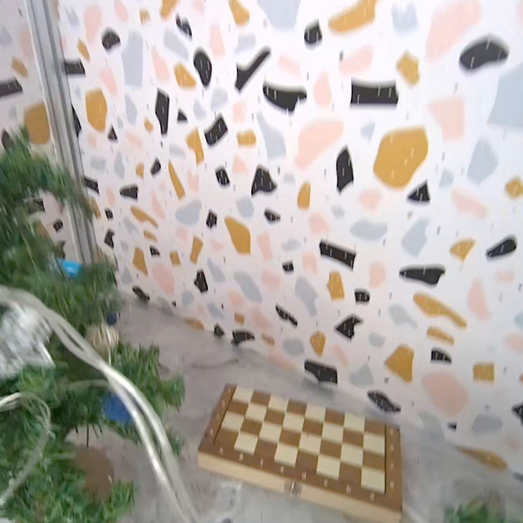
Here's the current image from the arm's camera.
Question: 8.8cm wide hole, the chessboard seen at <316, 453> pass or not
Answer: No.

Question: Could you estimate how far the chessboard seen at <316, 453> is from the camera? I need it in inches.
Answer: 20.2in.

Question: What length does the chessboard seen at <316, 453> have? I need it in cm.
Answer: 23.9cm.

